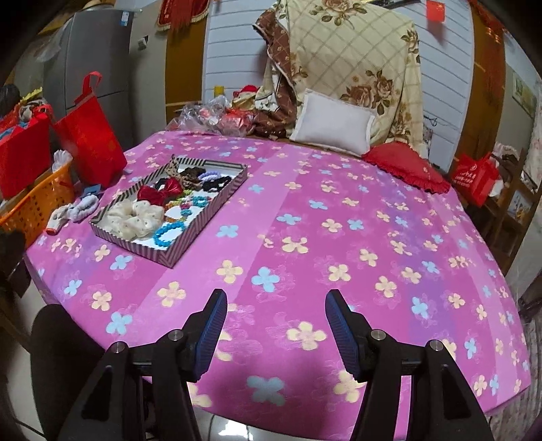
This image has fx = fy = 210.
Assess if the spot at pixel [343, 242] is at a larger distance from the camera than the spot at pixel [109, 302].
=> yes
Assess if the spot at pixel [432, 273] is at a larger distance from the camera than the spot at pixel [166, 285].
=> yes
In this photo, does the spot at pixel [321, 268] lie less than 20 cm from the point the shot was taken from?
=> no
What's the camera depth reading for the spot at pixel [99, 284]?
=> 23.9 cm
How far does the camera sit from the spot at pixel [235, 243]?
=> 34.0 cm
